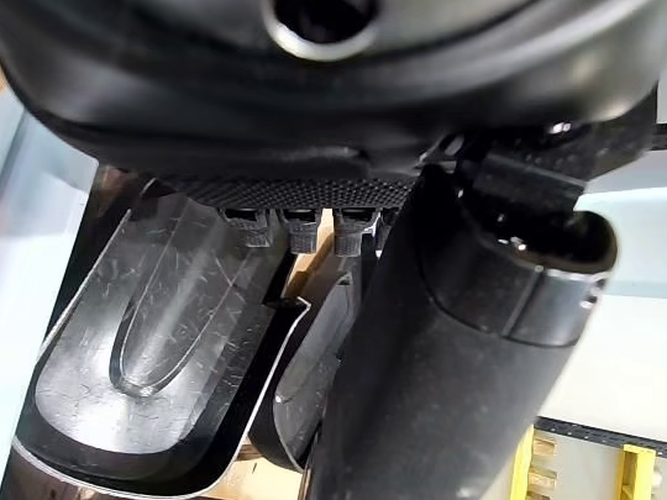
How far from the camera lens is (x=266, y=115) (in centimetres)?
5.7

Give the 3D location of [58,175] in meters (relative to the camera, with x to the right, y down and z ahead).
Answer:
(-0.105, -0.028, 0.147)

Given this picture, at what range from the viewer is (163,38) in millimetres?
49

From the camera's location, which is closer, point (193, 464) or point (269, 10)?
point (269, 10)

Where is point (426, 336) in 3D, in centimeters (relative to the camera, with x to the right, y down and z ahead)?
(1.7, 1.5, 6.5)

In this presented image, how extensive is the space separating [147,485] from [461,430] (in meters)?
0.242

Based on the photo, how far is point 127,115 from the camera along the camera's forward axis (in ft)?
0.186

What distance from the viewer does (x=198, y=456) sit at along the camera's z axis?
249 mm

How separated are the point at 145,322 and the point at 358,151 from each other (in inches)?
8.07

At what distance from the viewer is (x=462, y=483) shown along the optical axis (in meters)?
0.073

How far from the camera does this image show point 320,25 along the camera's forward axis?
48mm

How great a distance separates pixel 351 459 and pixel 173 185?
0.069 meters

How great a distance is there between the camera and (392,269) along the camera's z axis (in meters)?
0.069

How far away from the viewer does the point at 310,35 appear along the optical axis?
4.9 cm

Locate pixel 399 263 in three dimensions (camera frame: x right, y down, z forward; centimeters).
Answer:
(1.2, 0.3, 6.7)

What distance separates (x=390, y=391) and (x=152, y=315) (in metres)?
0.197

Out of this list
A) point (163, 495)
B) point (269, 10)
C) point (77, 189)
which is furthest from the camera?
point (163, 495)

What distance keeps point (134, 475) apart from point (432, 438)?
239 millimetres

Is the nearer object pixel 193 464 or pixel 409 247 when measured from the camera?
pixel 409 247

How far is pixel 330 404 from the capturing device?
0.084 meters

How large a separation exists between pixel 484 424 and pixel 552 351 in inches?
0.75

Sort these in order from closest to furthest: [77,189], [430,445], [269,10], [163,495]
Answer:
[269,10], [430,445], [77,189], [163,495]

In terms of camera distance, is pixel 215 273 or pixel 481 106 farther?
pixel 215 273
